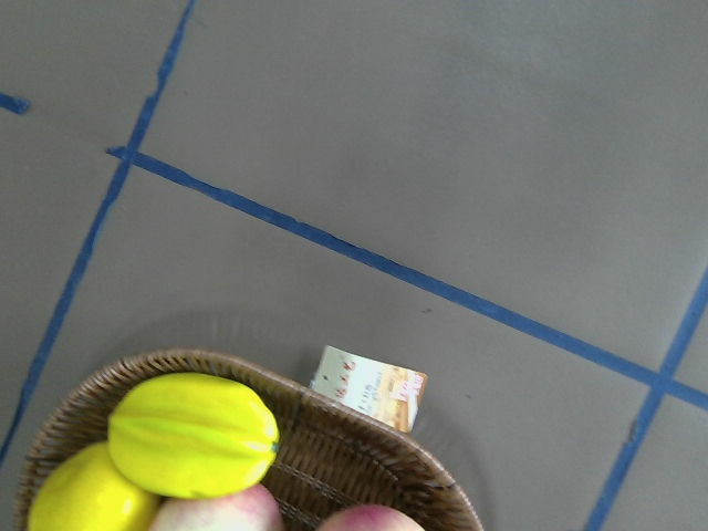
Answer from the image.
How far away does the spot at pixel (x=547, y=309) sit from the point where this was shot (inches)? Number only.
13.5
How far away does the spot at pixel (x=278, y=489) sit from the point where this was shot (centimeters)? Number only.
34.7
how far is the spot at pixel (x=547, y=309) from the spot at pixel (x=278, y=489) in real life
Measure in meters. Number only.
0.218
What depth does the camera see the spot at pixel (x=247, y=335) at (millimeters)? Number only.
362
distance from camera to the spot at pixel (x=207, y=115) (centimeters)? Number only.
36.7
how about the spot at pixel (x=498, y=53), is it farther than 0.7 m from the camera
no
